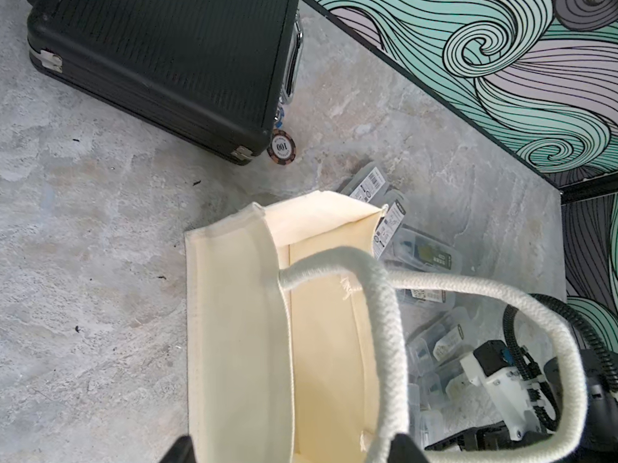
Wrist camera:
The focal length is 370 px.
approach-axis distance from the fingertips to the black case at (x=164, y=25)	31.7 centimeters
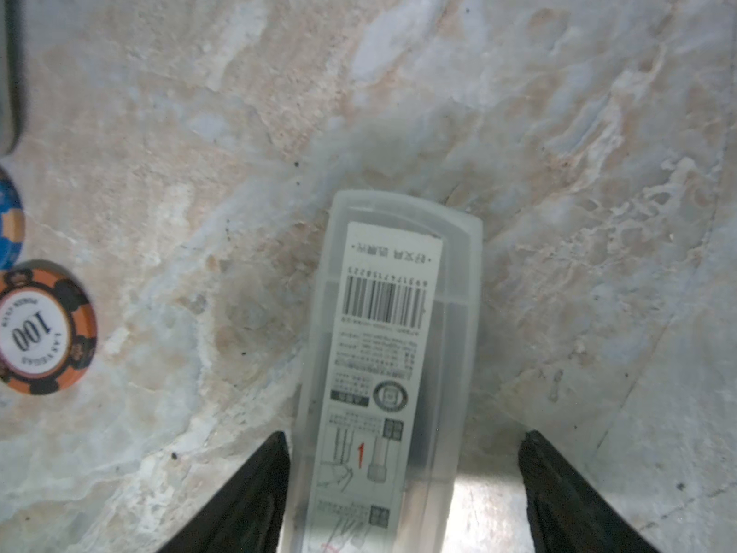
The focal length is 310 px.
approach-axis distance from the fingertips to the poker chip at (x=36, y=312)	2.3 centimeters
